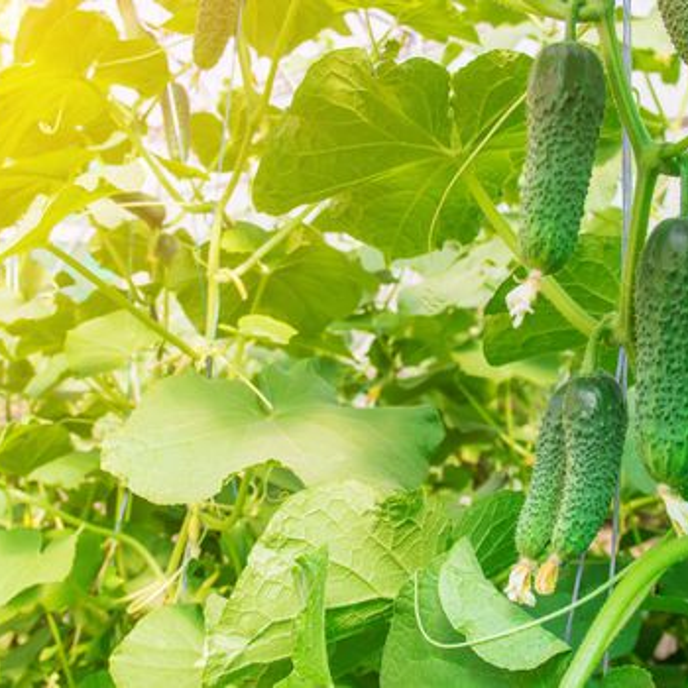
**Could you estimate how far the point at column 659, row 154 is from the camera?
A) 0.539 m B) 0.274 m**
A

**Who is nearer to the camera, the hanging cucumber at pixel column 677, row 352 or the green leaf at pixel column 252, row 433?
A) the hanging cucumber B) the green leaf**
A

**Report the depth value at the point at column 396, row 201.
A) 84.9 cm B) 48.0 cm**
A

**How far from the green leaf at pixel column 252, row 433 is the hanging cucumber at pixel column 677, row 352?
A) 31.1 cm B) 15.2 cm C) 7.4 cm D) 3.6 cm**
A

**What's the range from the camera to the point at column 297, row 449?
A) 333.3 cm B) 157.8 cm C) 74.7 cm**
C

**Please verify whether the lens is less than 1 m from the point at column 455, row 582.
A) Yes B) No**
A

